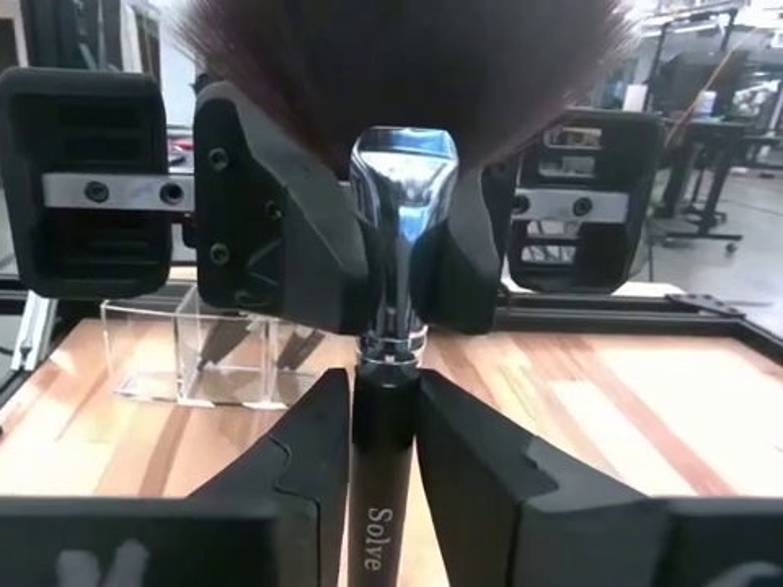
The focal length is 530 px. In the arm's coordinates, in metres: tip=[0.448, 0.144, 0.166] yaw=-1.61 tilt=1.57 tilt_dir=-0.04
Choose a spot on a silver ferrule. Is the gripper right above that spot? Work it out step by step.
Silver ferrule: pixel (405, 157)
Spot straight below the gripper: (380, 386)
Gap right in the image: about -0.001 m
Gap up in the image: about 0.000 m
Image right, in the arm's axes = (cos(yaw), sin(yaw)) = (cos(-1.61), sin(-1.61)) = (-0.039, -0.999)
Image up, in the arm's axes = (-sin(yaw), cos(yaw)) = (0.999, -0.039)
Move = gap right * image right + gap up * image up = -0.001 * (-0.039, -0.999) + 0.000 * (0.999, -0.039) = (0.000, 0.001) m
Goal = tip + move = (0.448, 0.144) + (0.000, 0.001) = (0.448, 0.145) m
Distance to move = sqrt(0.000^2 + 0.001^2) = 0.001 m
Lined up (within 0.02 m)? 0.001 < 0.02, so yes
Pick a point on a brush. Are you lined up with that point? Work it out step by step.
Brush: pixel (410, 87)
Spot straight below the gripper: (380, 386)
Gap right in the image: about 0.000 m
Gap up in the image: about 0.009 m
Image right, in the arm's axes = (cos(yaw), sin(yaw)) = (cos(-1.61), sin(-1.61)) = (-0.039, -0.999)
Image up, in the arm's axes = (-sin(yaw), cos(yaw)) = (0.999, -0.039)
Move = gap right * image right + gap up * image up = 0.000 * (-0.039, -0.999) + 0.009 * (0.999, -0.039) = (0.009, 0.000) m
Goal = tip + move = (0.448, 0.144) + (0.009, 0.000) = (0.457, 0.144) m
Distance to move = sqrt(0.009^2 + 0.000^2) = 0.009 m
Lined up (within 0.02 m)? 0.009 < 0.02, so yes
